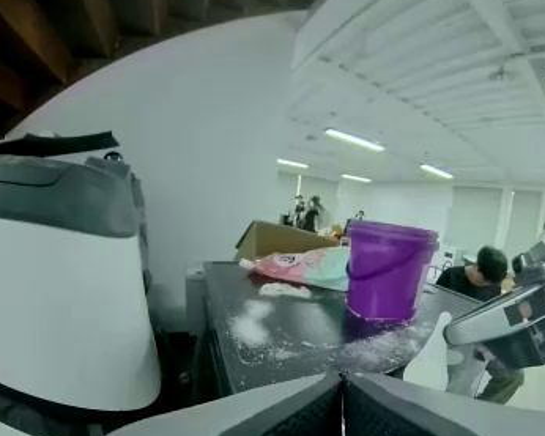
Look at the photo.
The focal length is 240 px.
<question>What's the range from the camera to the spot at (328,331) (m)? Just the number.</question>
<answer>0.31</answer>
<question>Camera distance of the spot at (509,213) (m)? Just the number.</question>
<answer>3.47</answer>
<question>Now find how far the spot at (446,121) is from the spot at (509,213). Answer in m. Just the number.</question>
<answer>2.80</answer>
